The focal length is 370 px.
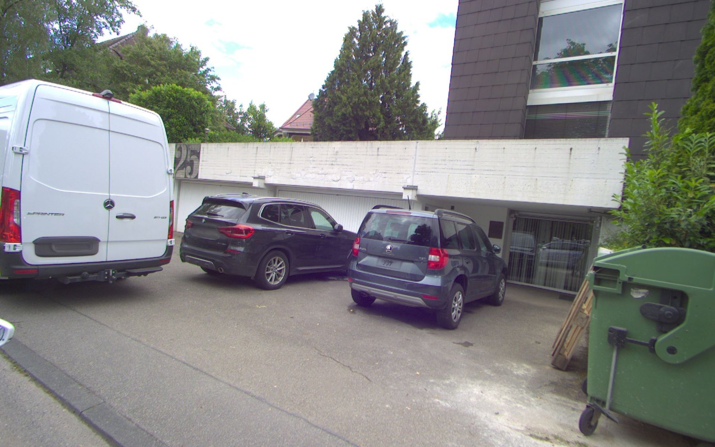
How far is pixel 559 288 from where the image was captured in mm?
10217

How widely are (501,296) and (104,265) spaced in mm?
6777

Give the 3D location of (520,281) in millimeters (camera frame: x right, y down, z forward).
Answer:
(4732, 1355, 10809)

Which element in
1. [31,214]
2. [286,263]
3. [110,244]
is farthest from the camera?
[286,263]

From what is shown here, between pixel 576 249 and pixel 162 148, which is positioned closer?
pixel 162 148

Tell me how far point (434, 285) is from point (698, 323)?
2.86 meters

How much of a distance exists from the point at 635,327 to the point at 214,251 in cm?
563

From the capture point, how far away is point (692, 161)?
158 inches

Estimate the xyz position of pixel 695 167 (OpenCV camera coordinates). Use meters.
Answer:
(3.64, -0.69, 3.97)

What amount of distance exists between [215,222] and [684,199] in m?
6.20

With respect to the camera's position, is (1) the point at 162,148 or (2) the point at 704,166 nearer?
(2) the point at 704,166

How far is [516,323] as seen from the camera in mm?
6195

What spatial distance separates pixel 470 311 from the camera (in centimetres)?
669

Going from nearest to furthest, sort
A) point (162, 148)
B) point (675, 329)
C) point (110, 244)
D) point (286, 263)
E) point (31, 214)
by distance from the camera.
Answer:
point (675, 329), point (31, 214), point (110, 244), point (162, 148), point (286, 263)

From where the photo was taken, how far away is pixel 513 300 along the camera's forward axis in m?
8.31

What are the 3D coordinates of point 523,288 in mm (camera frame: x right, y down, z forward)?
(4532, 1443, 10111)

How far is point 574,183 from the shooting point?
7549 mm

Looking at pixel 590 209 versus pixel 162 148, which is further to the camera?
pixel 590 209

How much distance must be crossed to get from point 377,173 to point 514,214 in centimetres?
418

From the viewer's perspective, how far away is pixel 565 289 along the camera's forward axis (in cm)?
1020

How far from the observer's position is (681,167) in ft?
14.3

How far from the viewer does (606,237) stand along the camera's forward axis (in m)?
7.66

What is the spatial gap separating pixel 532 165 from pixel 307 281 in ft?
17.9
